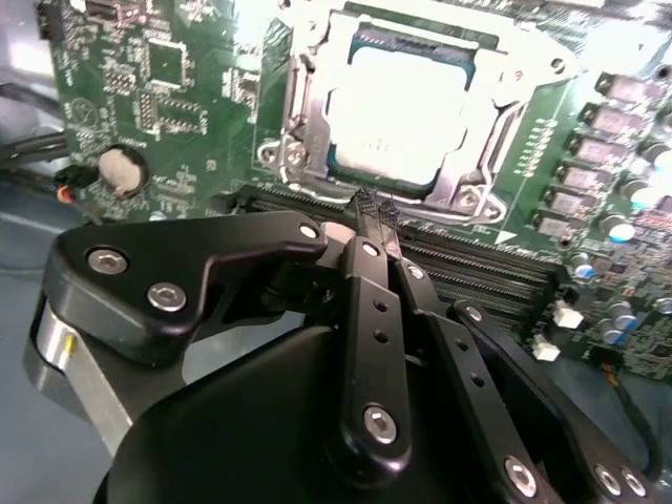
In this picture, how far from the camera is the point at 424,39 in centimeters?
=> about 13.5 cm
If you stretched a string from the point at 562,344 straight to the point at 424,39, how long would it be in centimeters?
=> about 13.4 cm
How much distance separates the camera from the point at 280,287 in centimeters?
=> about 10.7 cm
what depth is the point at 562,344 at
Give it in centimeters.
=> about 17.5 cm
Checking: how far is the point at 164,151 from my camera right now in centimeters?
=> about 18.2 cm
